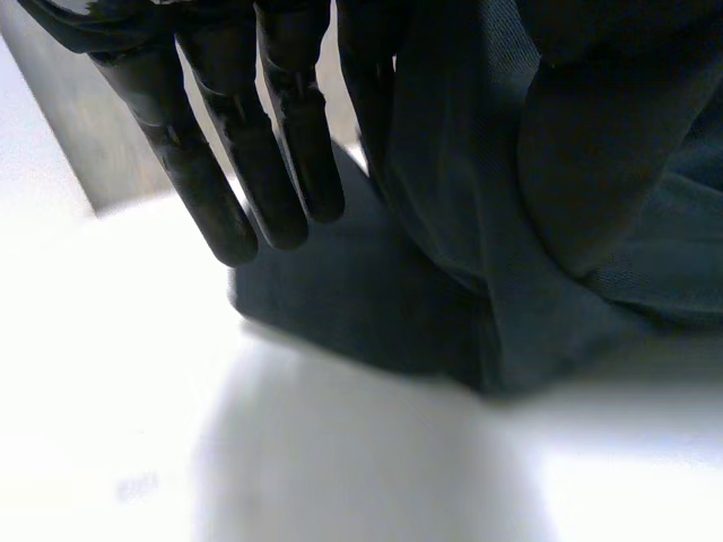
Given 40 cm, is the spot at pixel (156, 197) nearer the camera than that?
A) Yes
B) No
B)

Need depth of the spot at pixel (58, 98) from the camera.
A) 224 cm
B) 60 cm
C) 116 cm
B)

Estimate how far from the lens the spot at pixel (136, 209) is.
A) 61 cm
B) 32 cm
A)

How far off is the spot at pixel (27, 124) from whoever took this picture?
A) 29 cm
B) 57 cm
B)

please estimate depth for the spot at pixel (155, 199)
A) 33 cm
B) 123 cm
C) 64 cm
D) 17 cm
C)

